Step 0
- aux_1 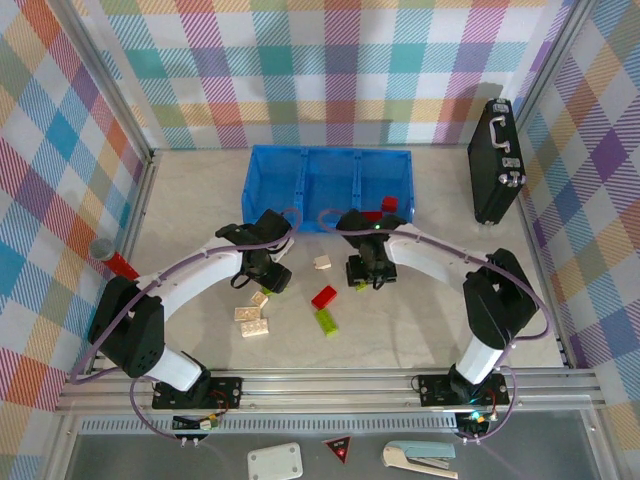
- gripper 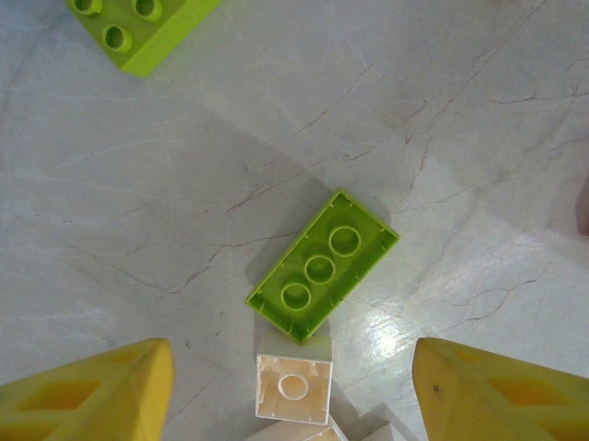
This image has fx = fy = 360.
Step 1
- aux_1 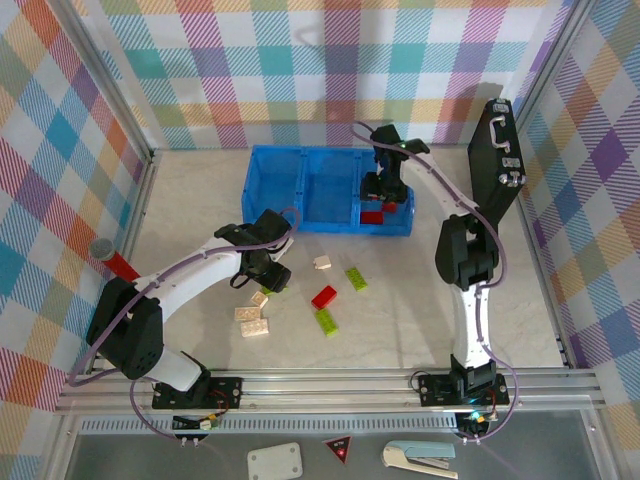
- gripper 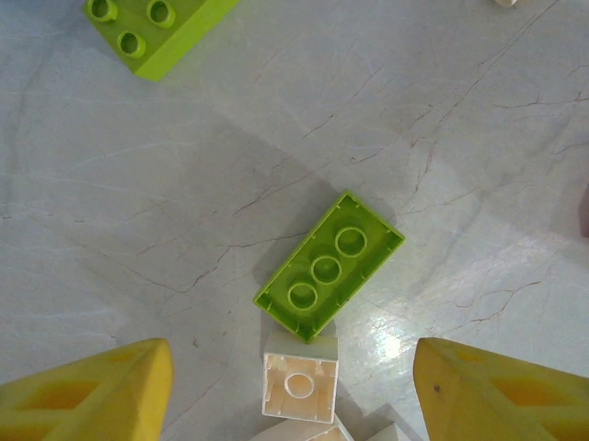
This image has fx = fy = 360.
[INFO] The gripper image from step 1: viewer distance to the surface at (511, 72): 14 cm
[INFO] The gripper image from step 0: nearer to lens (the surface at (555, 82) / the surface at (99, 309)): the surface at (555, 82)
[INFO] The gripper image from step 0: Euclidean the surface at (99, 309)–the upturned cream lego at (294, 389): 10 cm
